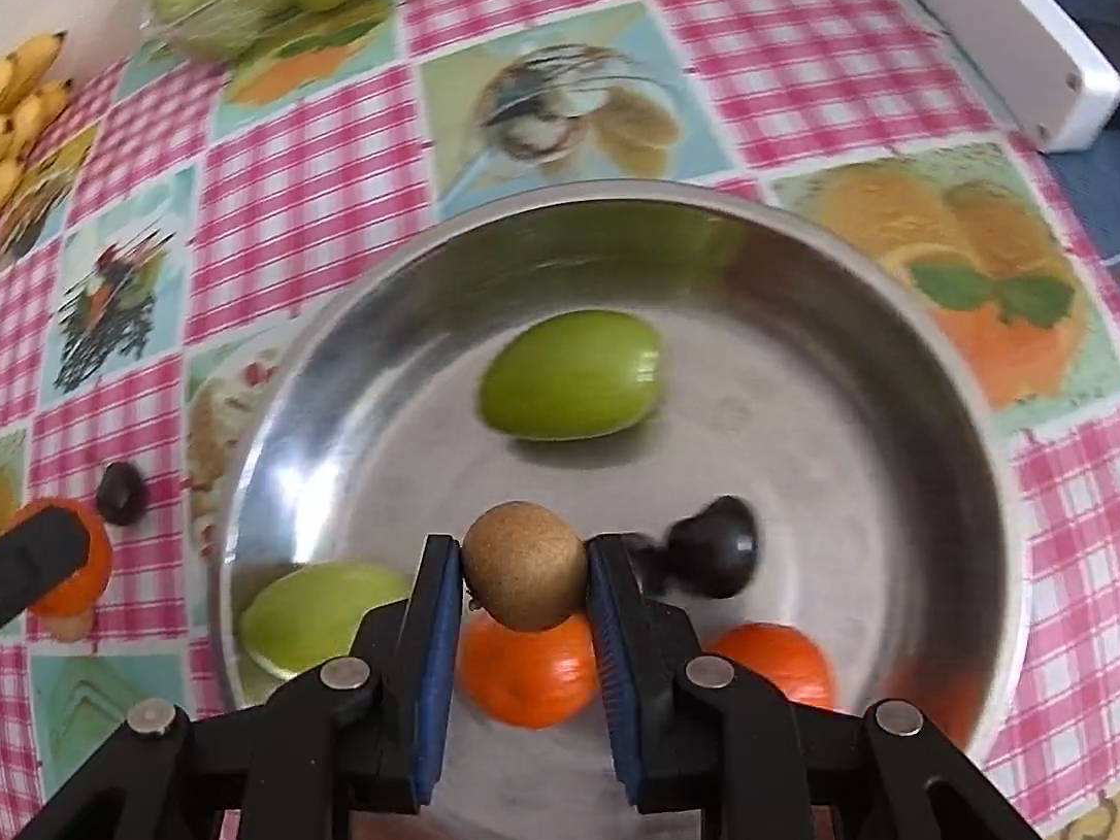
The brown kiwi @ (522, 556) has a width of 2.5 cm.
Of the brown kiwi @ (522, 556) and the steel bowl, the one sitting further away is the steel bowl.
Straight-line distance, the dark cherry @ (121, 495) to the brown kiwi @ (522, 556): 19.2 cm.
